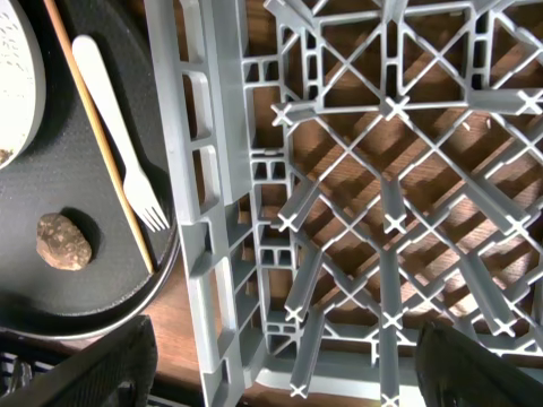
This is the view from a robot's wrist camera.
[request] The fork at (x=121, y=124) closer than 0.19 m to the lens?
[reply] No
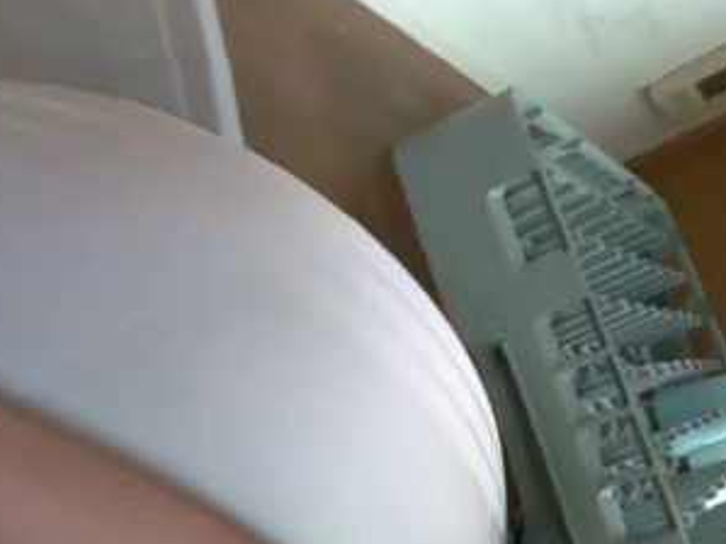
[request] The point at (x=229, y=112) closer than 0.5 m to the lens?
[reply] Yes
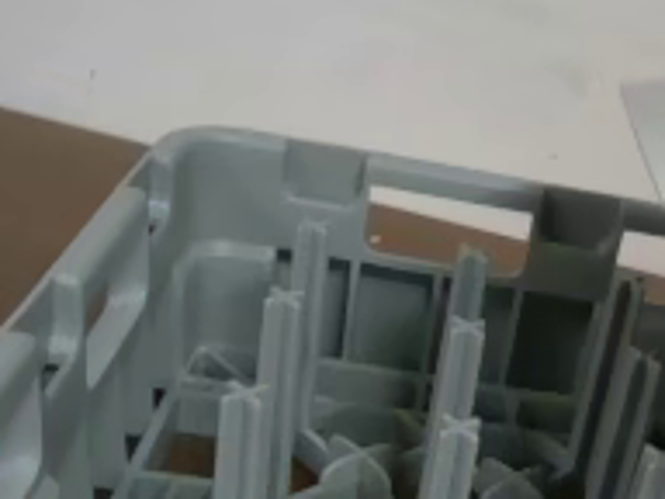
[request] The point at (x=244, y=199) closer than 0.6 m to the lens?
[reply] Yes
